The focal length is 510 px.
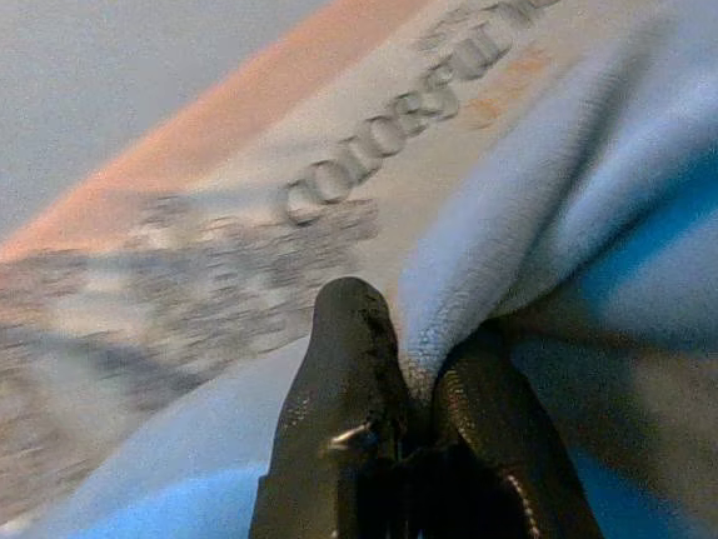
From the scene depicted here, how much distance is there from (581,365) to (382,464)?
0.131 feet

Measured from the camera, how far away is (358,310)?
0.074 metres

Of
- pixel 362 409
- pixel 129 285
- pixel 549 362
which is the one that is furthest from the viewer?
pixel 129 285

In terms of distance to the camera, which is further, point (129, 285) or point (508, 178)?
point (129, 285)

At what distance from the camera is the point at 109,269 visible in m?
0.592

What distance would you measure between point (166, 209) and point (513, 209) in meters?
0.602

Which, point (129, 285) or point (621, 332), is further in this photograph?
point (129, 285)

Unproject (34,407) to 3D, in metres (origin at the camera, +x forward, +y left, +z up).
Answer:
(0.563, 0.355, -0.150)

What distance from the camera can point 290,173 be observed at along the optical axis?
643 mm

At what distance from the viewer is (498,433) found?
61 millimetres

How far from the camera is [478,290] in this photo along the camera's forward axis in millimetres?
73

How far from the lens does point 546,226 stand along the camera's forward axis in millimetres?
74

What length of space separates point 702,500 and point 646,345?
0.083 feet

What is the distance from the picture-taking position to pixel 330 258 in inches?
24.42

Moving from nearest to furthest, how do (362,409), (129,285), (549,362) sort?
(362,409) < (549,362) < (129,285)

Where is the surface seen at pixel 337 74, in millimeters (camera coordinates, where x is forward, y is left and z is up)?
(689, 30, 265)

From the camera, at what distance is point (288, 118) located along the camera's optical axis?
26.13 inches

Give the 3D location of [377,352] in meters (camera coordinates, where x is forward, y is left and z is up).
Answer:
(0.068, -0.002, -0.011)

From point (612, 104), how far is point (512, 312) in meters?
0.036

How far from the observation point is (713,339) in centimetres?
7.3

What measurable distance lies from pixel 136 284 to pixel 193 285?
0.064 metres

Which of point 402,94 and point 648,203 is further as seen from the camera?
point 402,94
